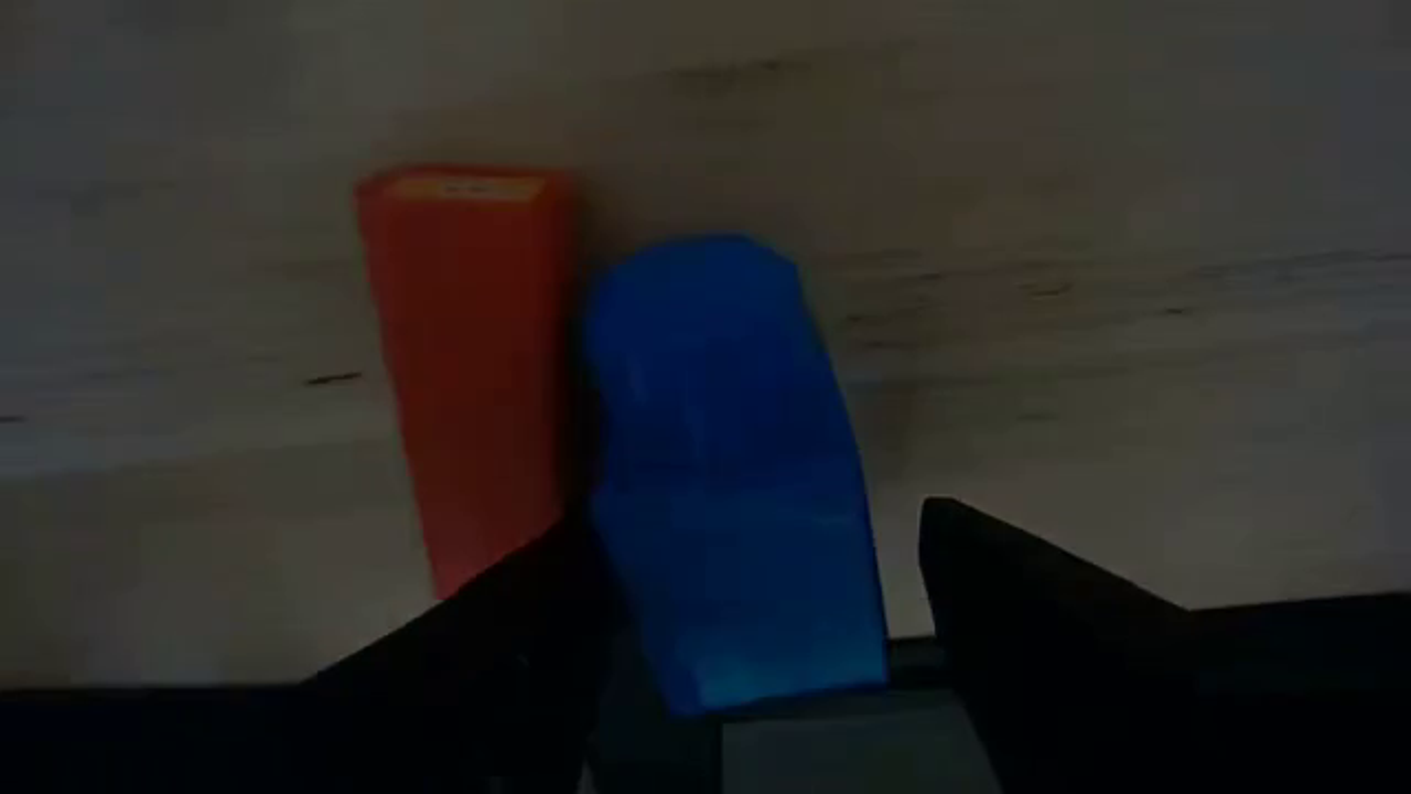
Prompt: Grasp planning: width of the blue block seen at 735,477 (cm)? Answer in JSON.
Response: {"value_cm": 3.3}

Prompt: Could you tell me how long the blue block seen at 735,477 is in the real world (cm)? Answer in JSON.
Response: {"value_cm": 6.1}

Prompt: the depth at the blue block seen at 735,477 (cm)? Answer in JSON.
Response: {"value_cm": 8.5}

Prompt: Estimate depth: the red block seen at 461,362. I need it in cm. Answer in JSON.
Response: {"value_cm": 9.4}

